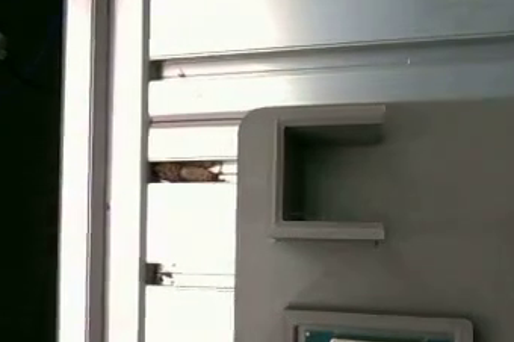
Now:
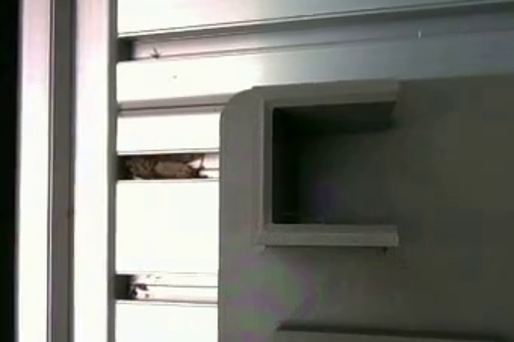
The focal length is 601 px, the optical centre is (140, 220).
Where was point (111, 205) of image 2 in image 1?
[142, 203]
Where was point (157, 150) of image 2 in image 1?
[183, 157]
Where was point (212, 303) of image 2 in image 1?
[229, 288]
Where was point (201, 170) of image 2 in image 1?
[220, 174]
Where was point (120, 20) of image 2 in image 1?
[151, 45]
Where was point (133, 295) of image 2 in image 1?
[160, 282]
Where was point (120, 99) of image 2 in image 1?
[151, 113]
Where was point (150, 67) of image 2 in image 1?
[178, 86]
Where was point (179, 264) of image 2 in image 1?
[200, 255]
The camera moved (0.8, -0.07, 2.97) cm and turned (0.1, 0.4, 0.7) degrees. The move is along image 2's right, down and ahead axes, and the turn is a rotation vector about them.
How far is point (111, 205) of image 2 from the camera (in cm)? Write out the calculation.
In image 1: (142, 203)
Lens distortion: small
Corrected for the turn = (142, 203) rotated by (-0.1, -0.4, -0.7) degrees = (138, 204)
Shift in x = 138 - 111 = 27 px
Pixels from centre = 138 - 140 = -2 px
Depth = (focal length × move right - pixels from centre × move ahead) / shift = (601 × 0.8 - (-2) × 2.97) / 27 = (480.8 - (-5.94)) / 27 = 486.74 / 27 = 18.0 cm
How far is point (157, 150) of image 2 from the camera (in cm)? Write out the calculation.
In image 1: (183, 157)
Lens distortion: small
Corrected for the turn = (183, 157) rotated by (-0.1, -0.4, -0.7) degrees = (178, 158)
Shift in x = 178 - 157 = 21 px
Pixels from centre = 178 - 140 = 38 px
Depth = (focal length × move right - pixels from centre × move ahead) / shift = (601 × 0.8 - 38 × 2.97) / 21 = (480.8 - 112.86) / 21 = 367.94 / 21 = 17.5 cm
